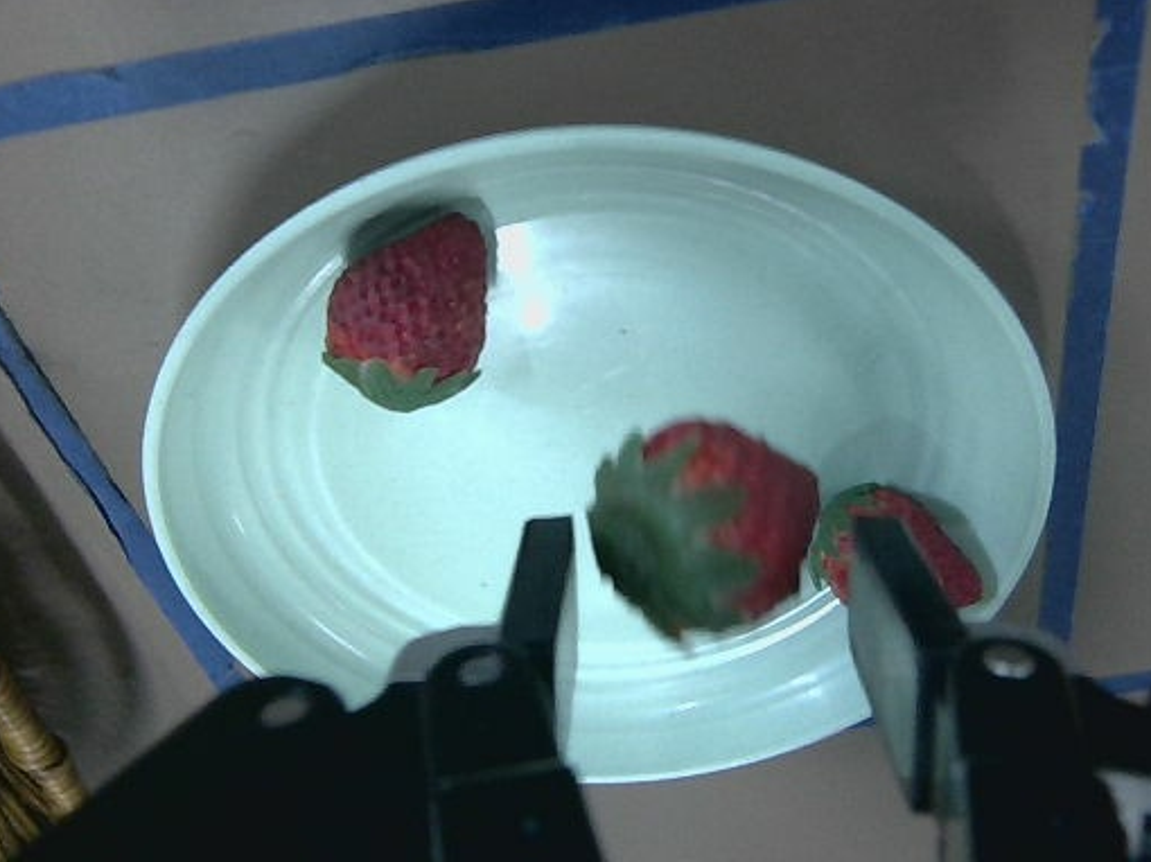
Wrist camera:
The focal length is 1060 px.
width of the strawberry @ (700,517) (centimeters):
3.1
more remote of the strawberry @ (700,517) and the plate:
plate
